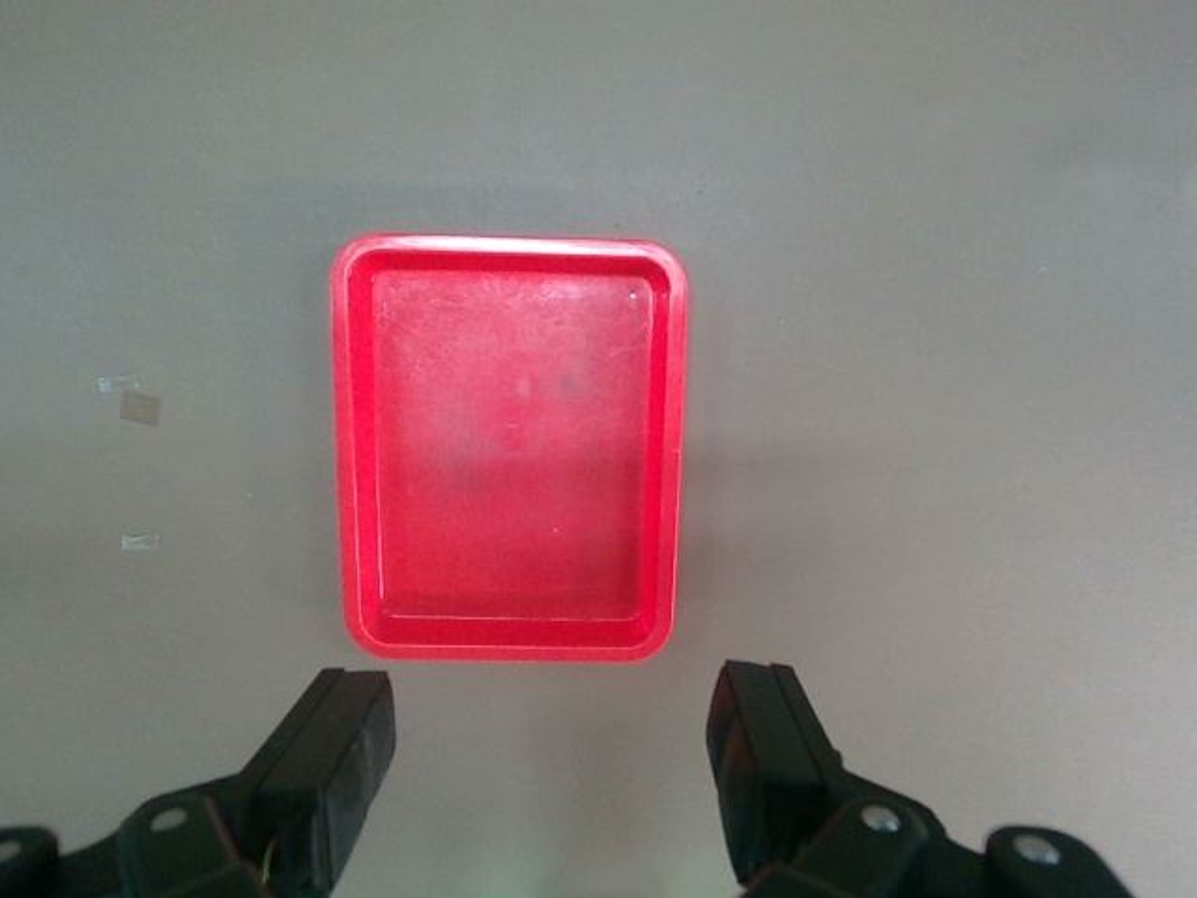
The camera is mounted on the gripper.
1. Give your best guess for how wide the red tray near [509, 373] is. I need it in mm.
That'd be about 263 millimetres.
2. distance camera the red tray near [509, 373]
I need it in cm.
Somewhere near 57.3 centimetres.
